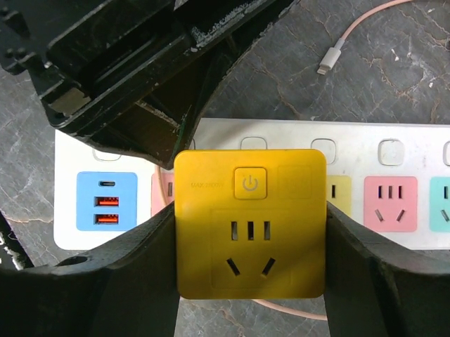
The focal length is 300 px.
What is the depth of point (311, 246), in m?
0.116
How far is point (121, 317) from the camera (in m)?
0.073
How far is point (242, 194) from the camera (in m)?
0.115
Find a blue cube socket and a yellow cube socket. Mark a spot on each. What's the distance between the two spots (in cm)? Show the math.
Blue cube socket: pixel (106, 189), depth ≈ 17.3 cm
Yellow cube socket: pixel (251, 205), depth ≈ 11.6 cm
Difference in the image plane ≈ 8.3 cm
Depth difference = 17.3 - 11.6 = 5.7 cm
Straight-line distance = √(difference in the image plane² + depth difference²) = √(8.3² + 5.7²) = 10.1 cm
